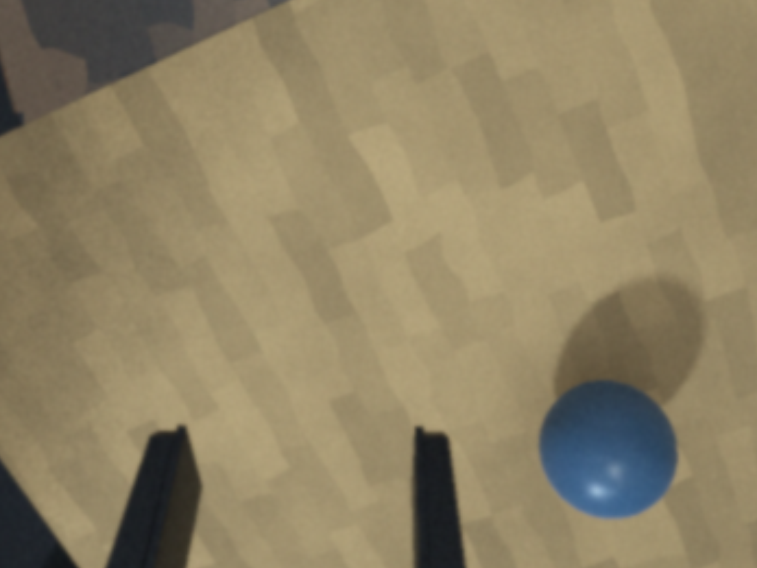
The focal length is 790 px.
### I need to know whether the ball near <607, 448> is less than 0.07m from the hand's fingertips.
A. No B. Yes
A

